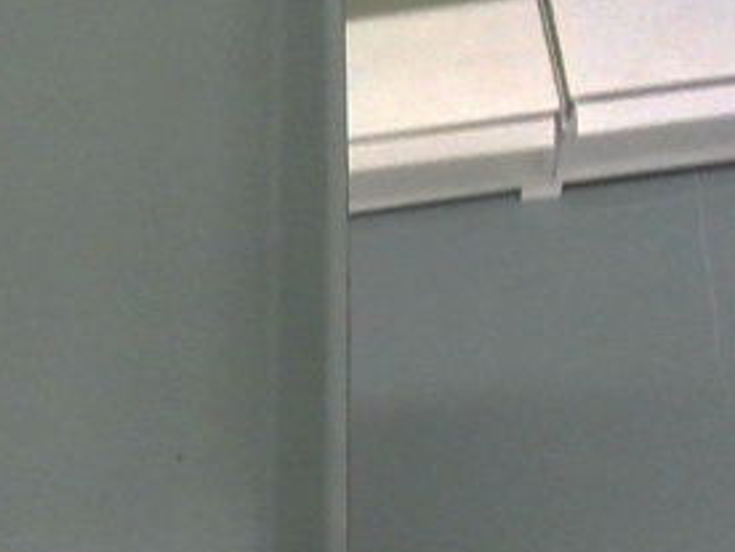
### What is the depth value of the surface at (328, 54)? [cm]
12

### Looking at this photo, what's the depth of the surface at (113, 294)? [cm]
12

### Estimate how far from the lens the surface at (1, 190) is. [cm]
13

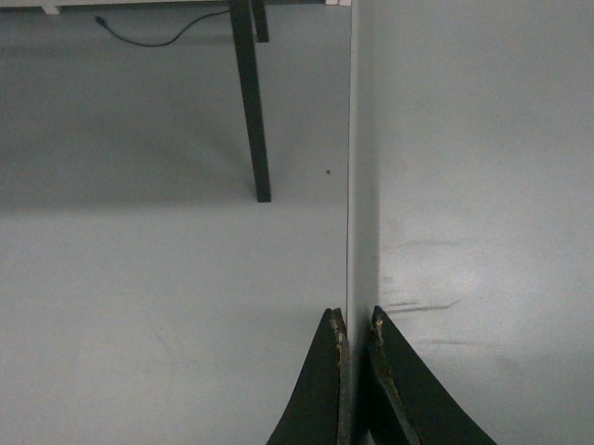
### What is the depth value of the surface at (352, 440)? [cm]
8

### Looking at this photo, what's the depth of the surface at (402, 267)? [cm]
11

### Estimate how far from the lens the surface at (486, 348) is. [cm]
10

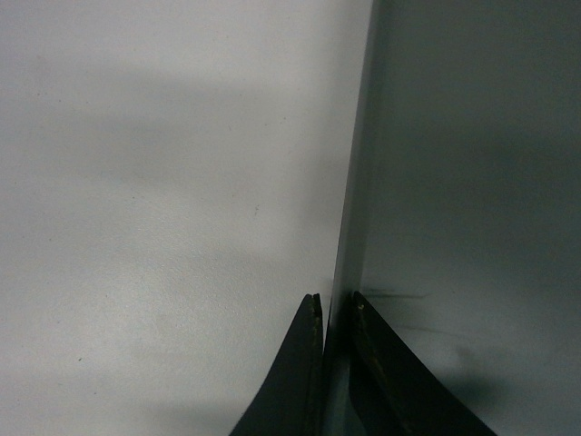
### What is the depth value of the surface at (270, 304)? [cm]
11

### Looking at this photo, what's the depth of the surface at (557, 134)? [cm]
11

### Estimate how far from the lens the surface at (262, 393) is. [cm]
6

